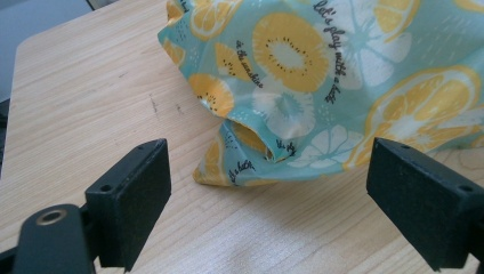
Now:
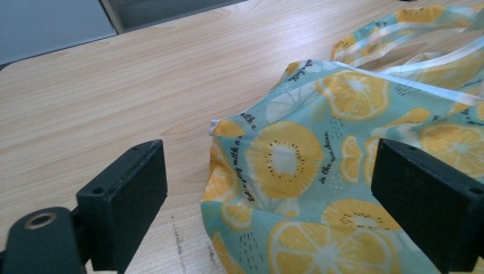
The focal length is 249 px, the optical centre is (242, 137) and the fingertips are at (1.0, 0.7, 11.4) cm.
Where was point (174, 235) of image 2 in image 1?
[151, 103]
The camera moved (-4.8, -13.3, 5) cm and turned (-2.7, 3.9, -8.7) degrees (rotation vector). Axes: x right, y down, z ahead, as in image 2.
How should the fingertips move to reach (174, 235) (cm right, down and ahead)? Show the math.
Same point in image 1: (151, 103)
Lens distortion: small
Without the rotation = (151, 103) rotated by (2.7, -3.9, 8.7) degrees = (138, 75)
Parallax in y = 75 - 235 = -160 px
Pixels from centre = 75 - 137 = -62 px
Depth = (focal length * move down - pixels from centre * move ahead) / parallax = (249 * (-13.3) - (-62) * 5) / (-160) = (-3311.7 - (-310)) / (-160) = -3001.7 / (-160) = 18.8 cm
Right of the camera = (x - centre x) * depth / focal length = (174 - 242) * 18.8 / 249 = -5.1 cm
Down from the camera = (y - centre y) * depth / focal length = (235 - 137) * 18.8 / 249 = 7.4 cm
Offset = (right, down, depth) - fingertips = (-5.1, 7.4, 18.8) - (1.0, 0.7, 11.4) = (-6.1, 6.7, 7.4) cm
Between the fingers? no
